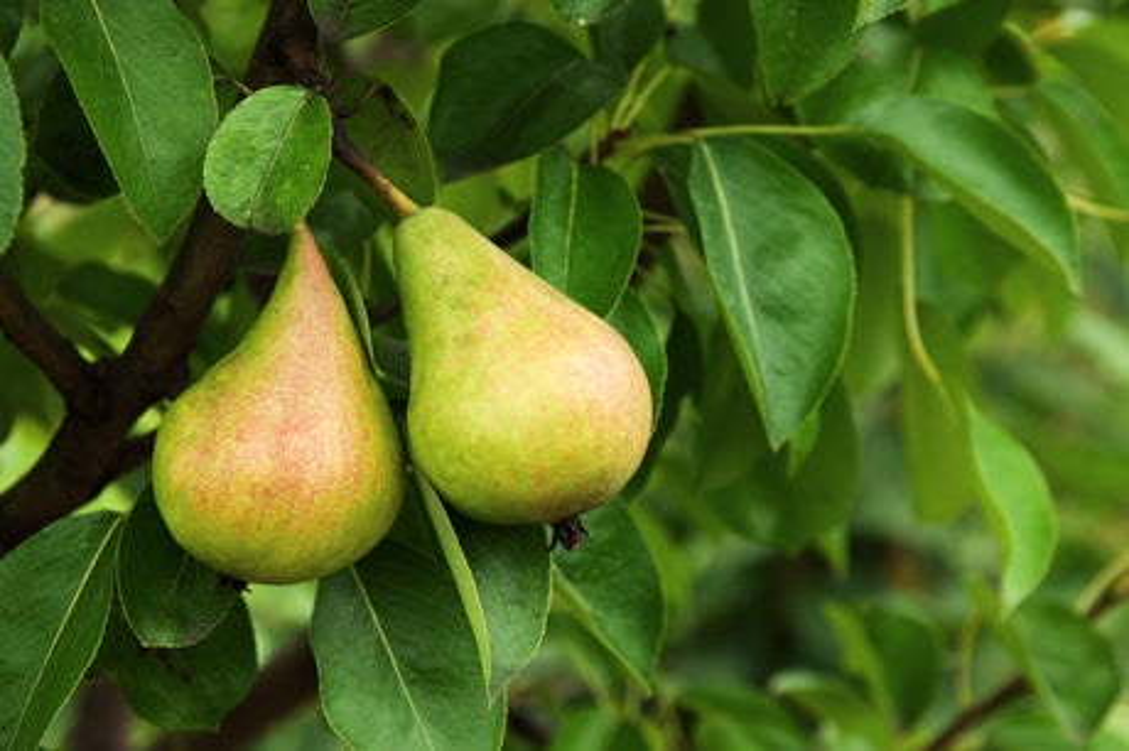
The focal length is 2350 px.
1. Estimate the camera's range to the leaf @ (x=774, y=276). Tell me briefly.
Close to 66.9 cm.
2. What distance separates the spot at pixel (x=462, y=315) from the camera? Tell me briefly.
Looks like 58.6 cm.
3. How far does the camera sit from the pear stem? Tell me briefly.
It's roughly 61.1 cm from the lens.
